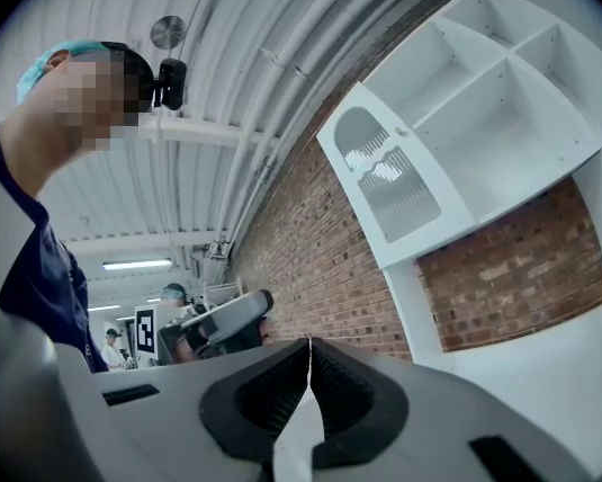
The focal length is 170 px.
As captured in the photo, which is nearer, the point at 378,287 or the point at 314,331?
the point at 378,287

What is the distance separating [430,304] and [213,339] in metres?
0.83

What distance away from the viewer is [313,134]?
4.083 feet

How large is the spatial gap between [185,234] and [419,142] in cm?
330.8

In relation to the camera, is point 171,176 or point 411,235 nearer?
point 411,235

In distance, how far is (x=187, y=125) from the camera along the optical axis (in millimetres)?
1169

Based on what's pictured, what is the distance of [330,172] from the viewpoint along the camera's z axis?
3.654 feet

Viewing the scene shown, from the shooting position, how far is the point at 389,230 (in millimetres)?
481

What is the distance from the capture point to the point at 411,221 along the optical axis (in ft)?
1.40

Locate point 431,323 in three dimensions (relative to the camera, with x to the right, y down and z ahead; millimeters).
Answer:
(519, 327, 525)

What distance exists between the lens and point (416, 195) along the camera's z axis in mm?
406

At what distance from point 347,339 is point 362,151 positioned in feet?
3.64

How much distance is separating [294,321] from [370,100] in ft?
5.62

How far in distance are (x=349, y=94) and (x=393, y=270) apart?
701 mm

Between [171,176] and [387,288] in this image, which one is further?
[171,176]

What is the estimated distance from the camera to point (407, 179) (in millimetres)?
423

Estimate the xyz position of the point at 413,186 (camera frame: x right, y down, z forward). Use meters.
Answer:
(0.313, -0.158, 0.412)

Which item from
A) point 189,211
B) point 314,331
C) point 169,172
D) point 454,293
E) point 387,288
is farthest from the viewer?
point 189,211

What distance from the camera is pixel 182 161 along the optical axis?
5.196 feet

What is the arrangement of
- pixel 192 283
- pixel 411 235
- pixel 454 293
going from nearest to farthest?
pixel 411 235 < pixel 454 293 < pixel 192 283

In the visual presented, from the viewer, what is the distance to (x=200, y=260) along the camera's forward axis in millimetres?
3243

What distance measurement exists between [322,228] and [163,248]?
314.6cm

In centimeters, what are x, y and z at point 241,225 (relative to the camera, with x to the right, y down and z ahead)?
(-83.5, -21.6, 232.8)
